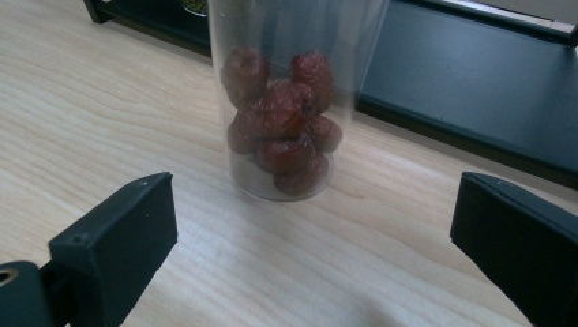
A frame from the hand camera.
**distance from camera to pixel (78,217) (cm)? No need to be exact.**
about 14 cm

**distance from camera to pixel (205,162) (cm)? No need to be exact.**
about 17 cm

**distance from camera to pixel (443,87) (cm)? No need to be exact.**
about 22 cm

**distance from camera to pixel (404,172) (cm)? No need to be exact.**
about 17 cm

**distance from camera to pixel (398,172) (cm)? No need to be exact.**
about 17 cm

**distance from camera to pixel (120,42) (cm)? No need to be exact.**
about 24 cm

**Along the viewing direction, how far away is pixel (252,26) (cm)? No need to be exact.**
about 10 cm

